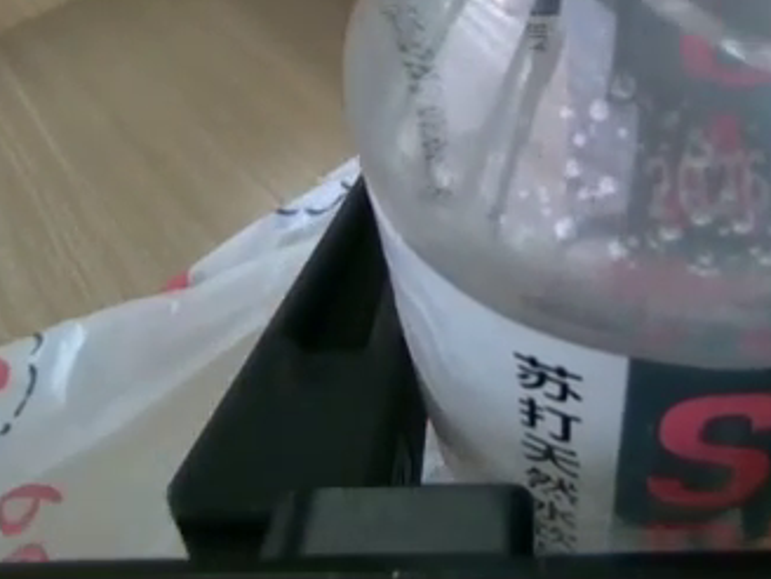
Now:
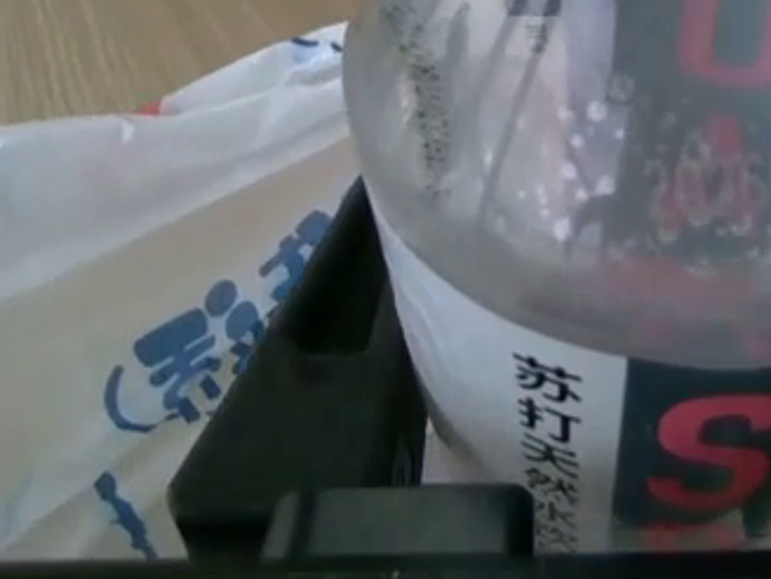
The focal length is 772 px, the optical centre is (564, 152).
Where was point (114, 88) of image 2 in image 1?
[106, 235]
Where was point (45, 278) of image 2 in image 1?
[125, 420]
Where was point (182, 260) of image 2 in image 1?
[220, 386]
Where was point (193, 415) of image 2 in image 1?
hidden
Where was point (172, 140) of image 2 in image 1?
[202, 303]
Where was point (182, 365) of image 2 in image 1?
hidden
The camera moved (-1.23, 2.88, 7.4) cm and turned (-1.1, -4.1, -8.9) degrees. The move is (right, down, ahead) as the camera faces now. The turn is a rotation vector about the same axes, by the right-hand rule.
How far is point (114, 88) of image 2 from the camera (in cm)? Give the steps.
Same point in image 1: (106, 235)
Lens distortion: small
Without the rotation = (106, 235) rotated by (1.1, 4.1, 8.9) degrees = (172, 152)
Disparity in y = 152 − 88 = 64 px
Pixels from centre = 152 − 152 = 0 px
Depth = (focal length × move down − pixels from centre × move ahead) ÷ disparity = (772 × 2.88 − 0 × 7.4) ÷ 64 = (2223.36 − 0) ÷ 64 = 2223.36 ÷ 64 = 34.7 cm
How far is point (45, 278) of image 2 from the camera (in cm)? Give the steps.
Same point in image 1: (125, 420)
Lens distortion: small
Without the rotation = (125, 420) rotated by (1.1, 4.1, 8.9) degrees = (164, 330)
Disparity in x = 164 − 45 = 119 px
Pixels from centre = 164 − 564 = -400 px
Depth = (focal length × move right − pixels from centre × move ahead) ÷ disparity = (772 × (-1.23) − (-400) × 7.4) ÷ 119 = (-949.56 − (-2960)) ÷ 119 = 2010.44 ÷ 119 = 16.9 cm
